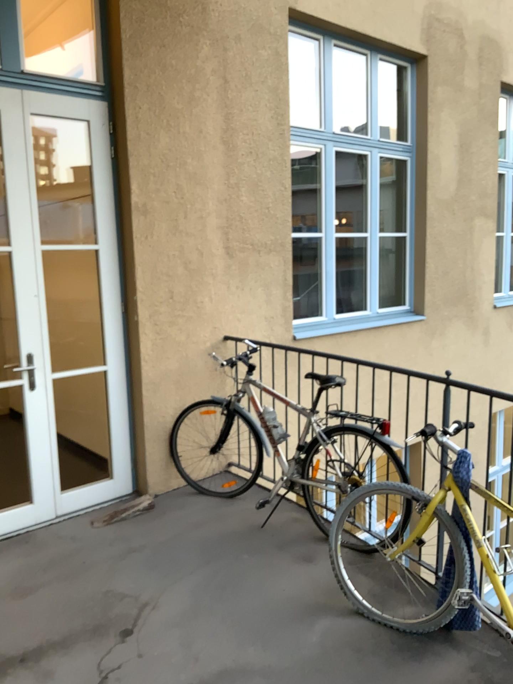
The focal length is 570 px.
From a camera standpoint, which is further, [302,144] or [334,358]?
[302,144]

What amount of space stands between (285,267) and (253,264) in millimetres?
287

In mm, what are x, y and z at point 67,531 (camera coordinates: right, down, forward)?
(-1136, 1188, 3455)

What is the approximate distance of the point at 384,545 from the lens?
2533 mm

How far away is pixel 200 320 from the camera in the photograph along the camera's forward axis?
4062mm

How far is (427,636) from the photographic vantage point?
240 cm

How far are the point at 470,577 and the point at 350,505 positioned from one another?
607mm

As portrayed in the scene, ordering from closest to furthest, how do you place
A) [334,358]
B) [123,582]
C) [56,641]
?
[56,641] < [123,582] < [334,358]

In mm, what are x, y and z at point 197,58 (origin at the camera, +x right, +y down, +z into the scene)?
(-386, -1847, 3842)

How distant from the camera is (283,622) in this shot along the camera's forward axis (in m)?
2.52

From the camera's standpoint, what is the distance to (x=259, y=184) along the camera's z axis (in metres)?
4.30

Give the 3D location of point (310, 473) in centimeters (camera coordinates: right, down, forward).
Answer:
(34, 85, 353)

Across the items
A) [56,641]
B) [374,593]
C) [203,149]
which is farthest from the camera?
[203,149]

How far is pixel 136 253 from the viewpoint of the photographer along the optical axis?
3689 mm

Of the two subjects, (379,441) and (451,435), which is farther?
(379,441)

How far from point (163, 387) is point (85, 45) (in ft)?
8.26

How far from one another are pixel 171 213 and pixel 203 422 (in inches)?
57.4

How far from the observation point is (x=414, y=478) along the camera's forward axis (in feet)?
8.50

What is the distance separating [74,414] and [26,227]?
5.55 feet

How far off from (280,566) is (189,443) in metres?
1.33

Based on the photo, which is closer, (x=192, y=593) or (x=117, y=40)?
(x=192, y=593)

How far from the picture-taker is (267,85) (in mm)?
4223

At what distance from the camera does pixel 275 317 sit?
4.48 m
